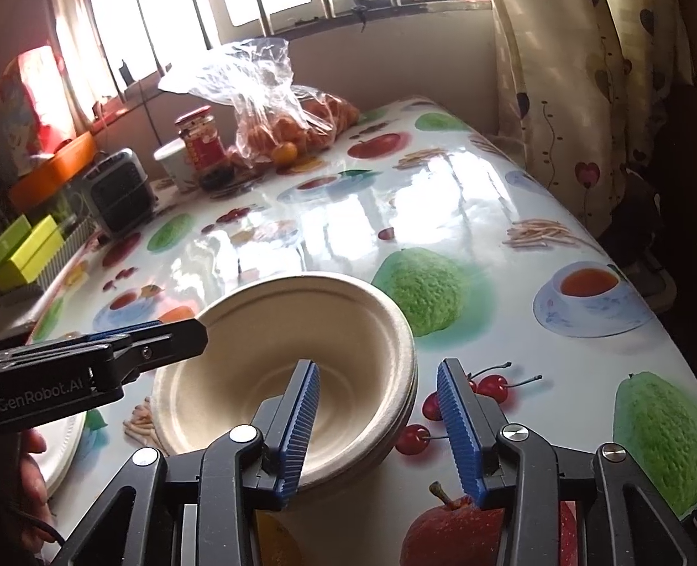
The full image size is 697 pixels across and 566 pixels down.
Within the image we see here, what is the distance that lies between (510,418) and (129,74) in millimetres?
984

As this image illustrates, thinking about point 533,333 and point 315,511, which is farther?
point 533,333

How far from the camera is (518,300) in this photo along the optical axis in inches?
8.00

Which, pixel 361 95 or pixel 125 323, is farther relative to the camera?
pixel 361 95

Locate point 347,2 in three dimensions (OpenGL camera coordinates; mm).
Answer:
(-17, 619, -566)

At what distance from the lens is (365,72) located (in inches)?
24.32

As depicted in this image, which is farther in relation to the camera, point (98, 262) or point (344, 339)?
point (98, 262)

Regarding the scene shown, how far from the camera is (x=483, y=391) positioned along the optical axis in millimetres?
169

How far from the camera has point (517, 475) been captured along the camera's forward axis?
0.060m

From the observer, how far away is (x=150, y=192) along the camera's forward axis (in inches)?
20.37

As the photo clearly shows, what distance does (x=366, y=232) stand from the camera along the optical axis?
312 millimetres

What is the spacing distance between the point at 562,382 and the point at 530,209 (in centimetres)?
16.8

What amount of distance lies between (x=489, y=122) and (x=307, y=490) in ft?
2.631

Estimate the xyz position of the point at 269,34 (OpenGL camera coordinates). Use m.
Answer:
(-0.182, 0.531, -0.577)

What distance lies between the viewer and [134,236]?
1.589 feet

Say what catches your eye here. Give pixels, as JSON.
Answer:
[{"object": "white ribbed foam plate", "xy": [63, 446]}]

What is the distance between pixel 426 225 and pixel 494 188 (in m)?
0.083

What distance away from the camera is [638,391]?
130 millimetres
